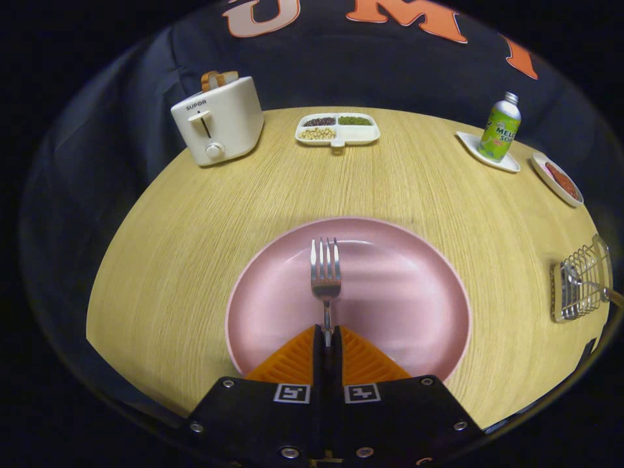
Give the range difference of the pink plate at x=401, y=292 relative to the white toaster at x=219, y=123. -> Roughly -100 millimeters.
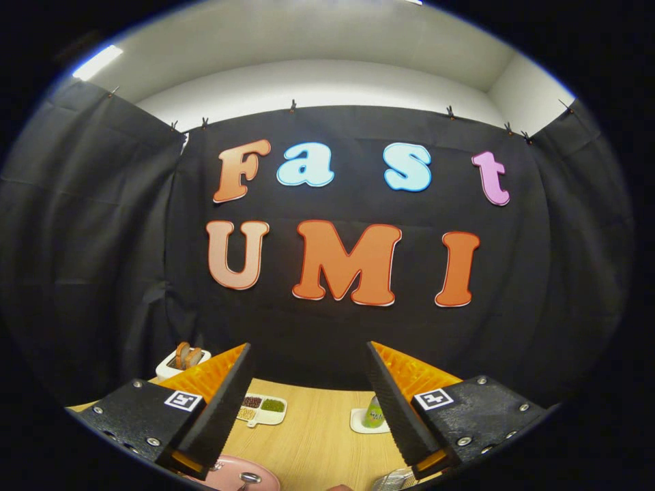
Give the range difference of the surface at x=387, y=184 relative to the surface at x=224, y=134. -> Roughly -139 millimeters.
